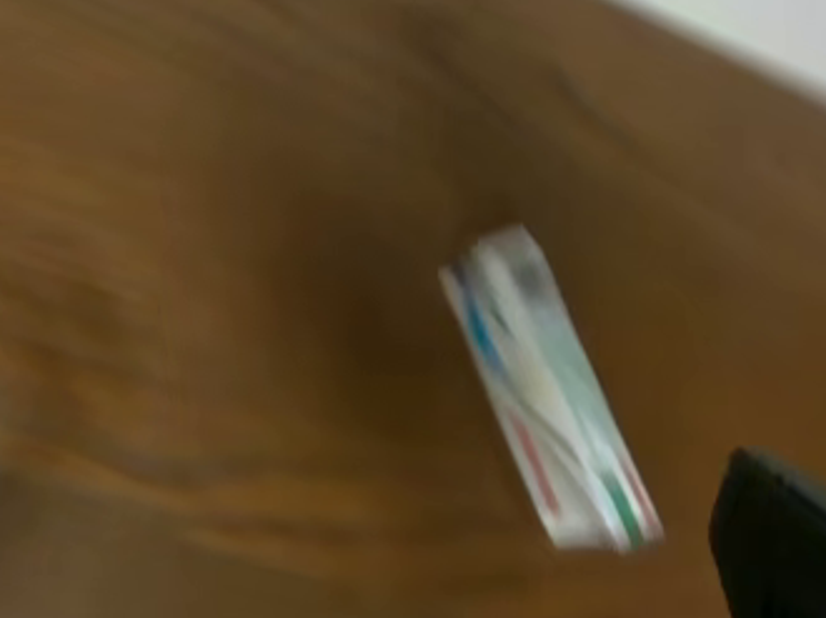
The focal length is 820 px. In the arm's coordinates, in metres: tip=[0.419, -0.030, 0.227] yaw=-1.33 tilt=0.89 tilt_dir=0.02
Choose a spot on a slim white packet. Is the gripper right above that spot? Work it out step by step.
Slim white packet: pixel (549, 394)
Going straight down, the gripper lands at: (147, 562)
Offset right in the picture ≈ 0.146 m
Offset up in the picture ≈ 0.062 m
Picture right, in the arm's axes = (cos(yaw), sin(yaw)) = (cos(-1.33), sin(-1.33)) = (0.238, -0.971)
Picture up, in the arm's axes = (-sin(yaw), cos(yaw)) = (0.971, 0.238)
Move = offset right × picture right + offset up × picture up = 0.146 × (0.238, -0.971) + 0.062 × (0.971, 0.238) = (0.095, -0.127) m
Goal = tip + move = (0.419, -0.030) + (0.095, -0.127) = (0.514, -0.157) m
Length of the move = √(0.095² + (-0.127)²) = 0.159 m
Lined up (within 0.02 m)? 0.159 ≥ 0.02, so no
